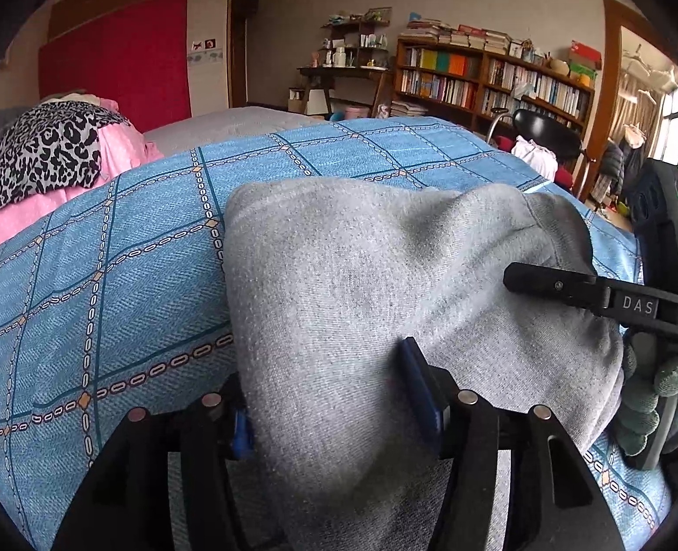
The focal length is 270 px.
The surface at <272, 400> sits seventy-nine millimetres from the camera.
The actual distance between the surface at <242, 479> and the surface at <348, 147> is close to four hundred seven millimetres.
The additional distance from the camera to the surface at <275, 84>, beyond the surface at <348, 147>, is two thousand nine hundred seventy-seven millimetres.
The surface at <242, 479> lies at roughly ninety-three millimetres from the camera.
The z-distance from the camera to the surface at <279, 271> is one hundred ten millimetres.
Of the surface at <160, 354> and the surface at <239, 176>, the camera is closer to the surface at <160, 354>.
